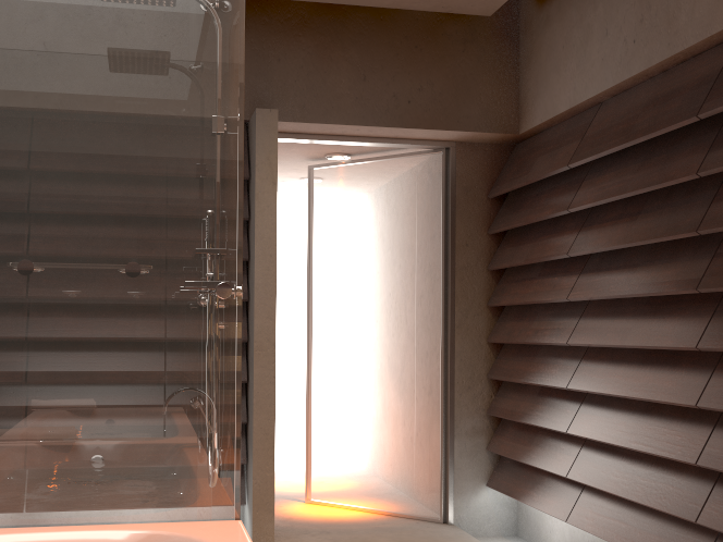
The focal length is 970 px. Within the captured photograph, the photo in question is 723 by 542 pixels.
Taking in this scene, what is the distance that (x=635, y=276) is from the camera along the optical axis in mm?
3633

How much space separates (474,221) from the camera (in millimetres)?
5092

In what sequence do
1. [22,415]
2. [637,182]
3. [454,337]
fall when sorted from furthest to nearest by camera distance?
[454,337] → [637,182] → [22,415]

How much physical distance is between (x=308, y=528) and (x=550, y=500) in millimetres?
1275

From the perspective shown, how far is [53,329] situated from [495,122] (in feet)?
9.71

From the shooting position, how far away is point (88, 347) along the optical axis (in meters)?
2.48

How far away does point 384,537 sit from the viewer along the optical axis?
15.3 ft

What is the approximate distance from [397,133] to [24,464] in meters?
2.93

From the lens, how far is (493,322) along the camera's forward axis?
509 cm

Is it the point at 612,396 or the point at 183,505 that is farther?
the point at 612,396

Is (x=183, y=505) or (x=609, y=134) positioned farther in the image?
(x=609, y=134)

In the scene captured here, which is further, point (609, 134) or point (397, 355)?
point (397, 355)

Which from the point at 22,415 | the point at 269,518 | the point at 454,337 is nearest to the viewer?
the point at 22,415

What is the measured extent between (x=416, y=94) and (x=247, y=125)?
844 millimetres

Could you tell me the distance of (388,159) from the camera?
5.34 metres

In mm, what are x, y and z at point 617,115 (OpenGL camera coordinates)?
(1030, 621, -3922)

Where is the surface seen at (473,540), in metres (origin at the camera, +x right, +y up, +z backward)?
(0.54, -1.30, -4.60)

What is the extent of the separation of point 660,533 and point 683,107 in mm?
1501

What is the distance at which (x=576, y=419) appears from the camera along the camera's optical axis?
4.07m

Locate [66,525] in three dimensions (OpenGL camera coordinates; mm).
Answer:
(-756, -653, -2445)

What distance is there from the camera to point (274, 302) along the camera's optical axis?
4332 mm

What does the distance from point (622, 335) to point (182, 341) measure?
186 centimetres

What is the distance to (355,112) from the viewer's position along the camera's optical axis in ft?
15.5
